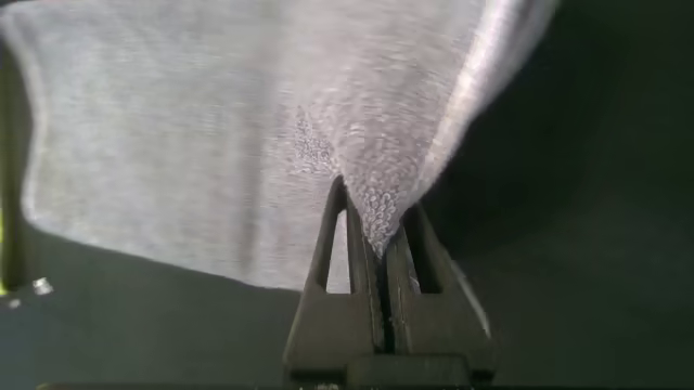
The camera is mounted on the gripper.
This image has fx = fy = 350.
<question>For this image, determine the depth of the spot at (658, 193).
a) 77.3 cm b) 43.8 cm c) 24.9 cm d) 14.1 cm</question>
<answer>d)</answer>
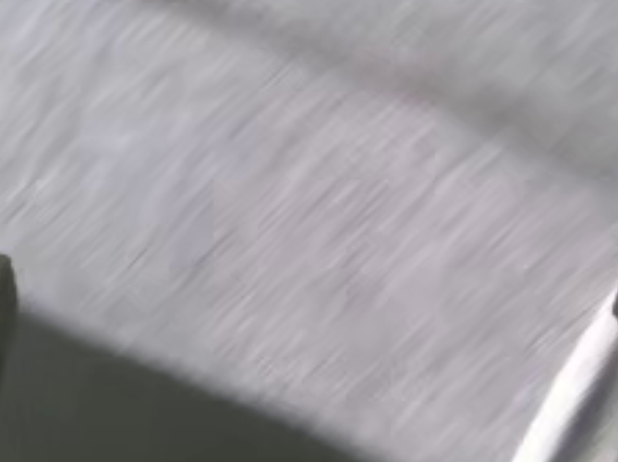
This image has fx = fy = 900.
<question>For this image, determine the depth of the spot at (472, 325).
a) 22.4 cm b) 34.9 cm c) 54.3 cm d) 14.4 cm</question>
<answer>a)</answer>
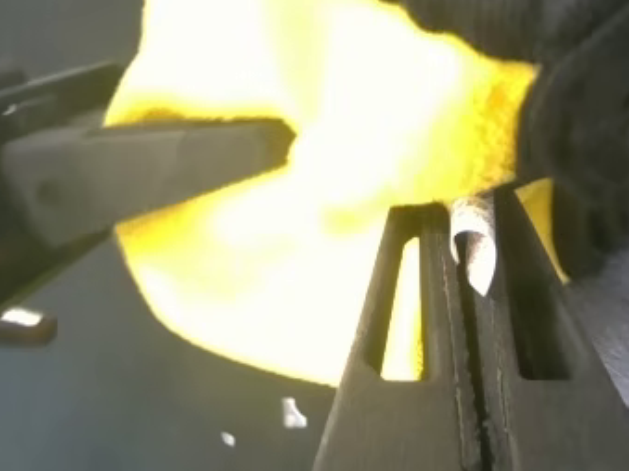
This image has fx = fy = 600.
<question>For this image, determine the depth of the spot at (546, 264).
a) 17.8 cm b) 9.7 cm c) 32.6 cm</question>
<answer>b)</answer>
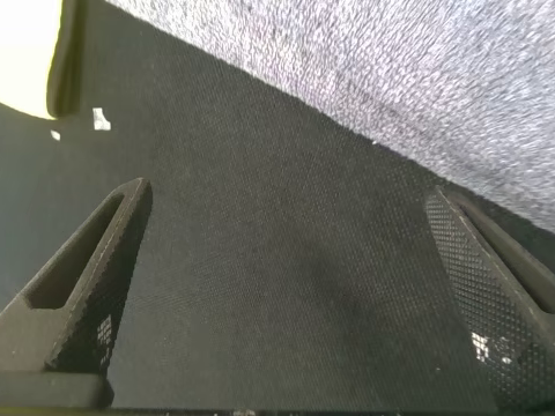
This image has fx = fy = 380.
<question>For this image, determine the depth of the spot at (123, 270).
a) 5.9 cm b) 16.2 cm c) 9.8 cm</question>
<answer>c)</answer>
